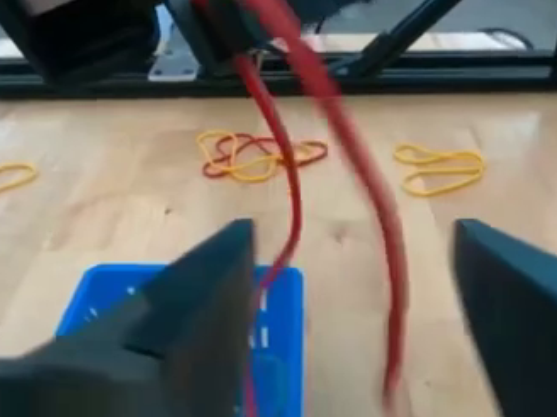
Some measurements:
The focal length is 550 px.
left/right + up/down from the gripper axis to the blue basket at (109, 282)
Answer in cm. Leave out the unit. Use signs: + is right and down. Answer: (-11.2, 10.2)
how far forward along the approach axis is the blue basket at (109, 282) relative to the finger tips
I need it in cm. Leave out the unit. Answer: 14.8
